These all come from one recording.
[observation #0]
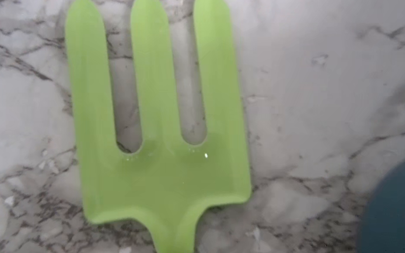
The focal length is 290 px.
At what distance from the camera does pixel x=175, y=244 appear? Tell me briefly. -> Somewhere near 113 millimetres.
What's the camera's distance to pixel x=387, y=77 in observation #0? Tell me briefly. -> Close to 142 millimetres.
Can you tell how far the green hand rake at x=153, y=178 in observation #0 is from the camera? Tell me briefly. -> Depth: 118 millimetres.
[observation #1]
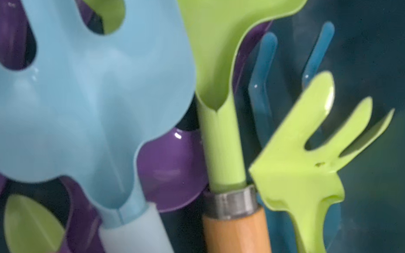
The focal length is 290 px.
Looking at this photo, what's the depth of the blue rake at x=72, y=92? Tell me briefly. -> Roughly 82 millimetres.
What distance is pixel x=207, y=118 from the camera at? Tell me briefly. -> 94 millimetres.
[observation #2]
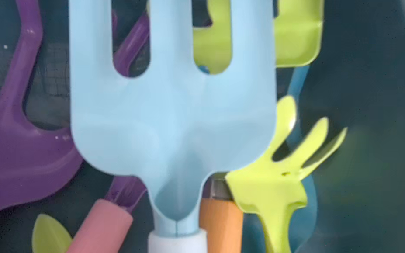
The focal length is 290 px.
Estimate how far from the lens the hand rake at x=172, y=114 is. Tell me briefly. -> Close to 97 millimetres.
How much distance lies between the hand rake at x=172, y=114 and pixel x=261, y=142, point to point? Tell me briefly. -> Around 30 millimetres, point to point.
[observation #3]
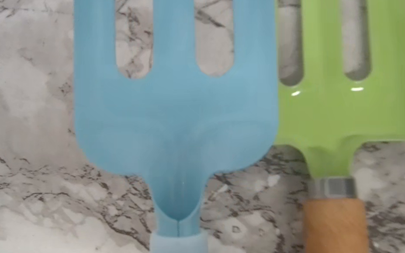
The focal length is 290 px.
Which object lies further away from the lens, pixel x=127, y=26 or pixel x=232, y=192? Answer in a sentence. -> The farther one is pixel x=127, y=26.
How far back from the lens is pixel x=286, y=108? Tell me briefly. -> Close to 138 millimetres.
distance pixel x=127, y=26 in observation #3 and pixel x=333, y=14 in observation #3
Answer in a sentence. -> My estimate is 102 millimetres.
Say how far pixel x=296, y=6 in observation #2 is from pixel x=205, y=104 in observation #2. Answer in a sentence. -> The distance is about 67 millimetres.
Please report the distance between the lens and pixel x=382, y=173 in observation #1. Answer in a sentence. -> Pixel x=382, y=173 in observation #1 sits about 140 millimetres away.
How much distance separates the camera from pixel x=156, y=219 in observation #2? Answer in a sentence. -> Pixel x=156, y=219 in observation #2 sits about 86 millimetres away.
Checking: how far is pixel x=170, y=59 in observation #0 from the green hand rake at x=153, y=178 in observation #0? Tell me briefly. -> 48 millimetres
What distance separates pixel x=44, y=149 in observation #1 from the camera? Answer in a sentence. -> That's 81 millimetres.
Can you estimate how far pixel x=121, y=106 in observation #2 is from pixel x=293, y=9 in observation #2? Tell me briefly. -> Around 86 millimetres, point to point.
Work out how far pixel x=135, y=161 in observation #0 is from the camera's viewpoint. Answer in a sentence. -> It's 118 millimetres away.
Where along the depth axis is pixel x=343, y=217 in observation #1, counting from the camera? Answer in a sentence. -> Its depth is about 153 millimetres.
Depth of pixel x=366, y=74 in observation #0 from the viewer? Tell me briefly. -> 141 millimetres or so.
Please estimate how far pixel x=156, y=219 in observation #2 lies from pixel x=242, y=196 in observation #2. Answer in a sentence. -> My estimate is 54 millimetres.
